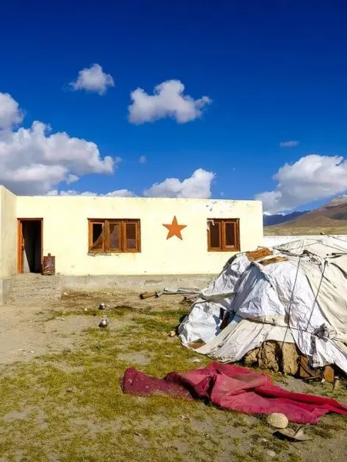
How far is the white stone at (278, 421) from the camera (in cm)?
408.2
